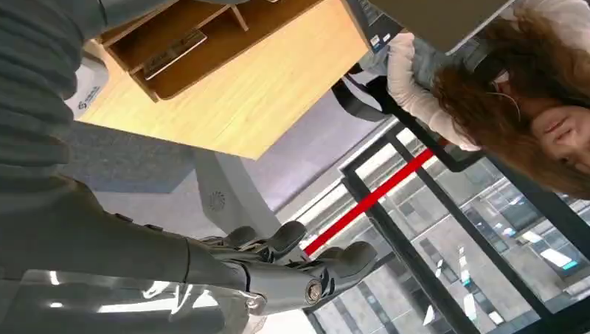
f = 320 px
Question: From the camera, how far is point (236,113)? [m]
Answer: About 0.574 m from the camera.

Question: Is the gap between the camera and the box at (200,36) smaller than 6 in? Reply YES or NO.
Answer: NO

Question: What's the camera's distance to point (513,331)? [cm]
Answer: Maybe 244.4 cm.

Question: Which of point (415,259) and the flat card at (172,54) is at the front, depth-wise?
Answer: The nearer one is the flat card at (172,54).

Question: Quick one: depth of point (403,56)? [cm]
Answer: The camera is 88.3 cm from point (403,56).

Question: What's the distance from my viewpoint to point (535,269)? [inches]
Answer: 95.7 in or so.

